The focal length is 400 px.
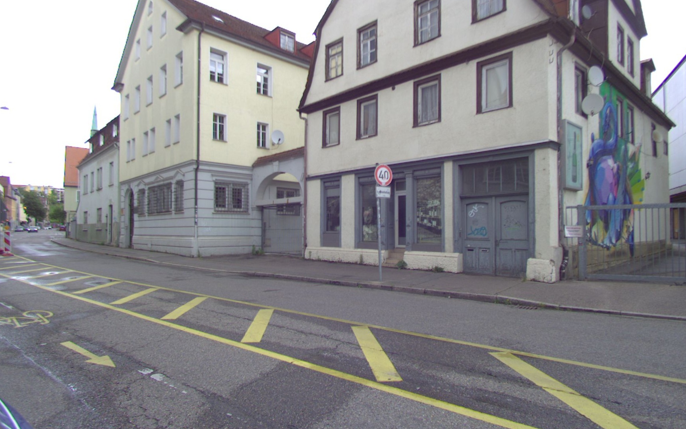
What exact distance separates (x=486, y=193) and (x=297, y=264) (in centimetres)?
758

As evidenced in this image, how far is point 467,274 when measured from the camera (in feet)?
39.9

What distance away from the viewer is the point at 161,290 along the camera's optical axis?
9144mm

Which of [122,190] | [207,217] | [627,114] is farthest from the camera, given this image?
[122,190]

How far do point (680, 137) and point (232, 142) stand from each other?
41559 mm

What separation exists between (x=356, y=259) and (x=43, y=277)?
10.3m

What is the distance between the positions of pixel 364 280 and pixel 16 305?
7808 mm

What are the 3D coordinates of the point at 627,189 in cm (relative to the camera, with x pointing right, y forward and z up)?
(1084, 1568, 92)

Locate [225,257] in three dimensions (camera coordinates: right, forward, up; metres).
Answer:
(-5.79, 19.15, -2.04)

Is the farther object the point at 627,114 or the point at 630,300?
the point at 627,114

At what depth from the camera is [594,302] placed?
8231mm

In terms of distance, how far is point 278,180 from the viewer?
71.8 ft

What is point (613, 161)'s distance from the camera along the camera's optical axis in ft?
47.7

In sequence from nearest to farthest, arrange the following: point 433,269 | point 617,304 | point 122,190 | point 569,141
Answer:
point 617,304 → point 569,141 → point 433,269 → point 122,190

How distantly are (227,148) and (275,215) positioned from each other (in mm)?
4431

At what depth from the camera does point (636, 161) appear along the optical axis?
16.9 metres

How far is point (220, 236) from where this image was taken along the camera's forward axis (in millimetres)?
19637

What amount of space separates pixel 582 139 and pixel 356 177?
7445mm

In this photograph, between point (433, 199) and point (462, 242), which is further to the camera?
point (433, 199)

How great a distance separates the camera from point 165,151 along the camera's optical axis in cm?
2087

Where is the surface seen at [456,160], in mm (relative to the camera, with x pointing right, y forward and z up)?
(3544, 12614, 1650)

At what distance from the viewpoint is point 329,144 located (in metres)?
17.0

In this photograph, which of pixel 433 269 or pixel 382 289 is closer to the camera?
pixel 382 289
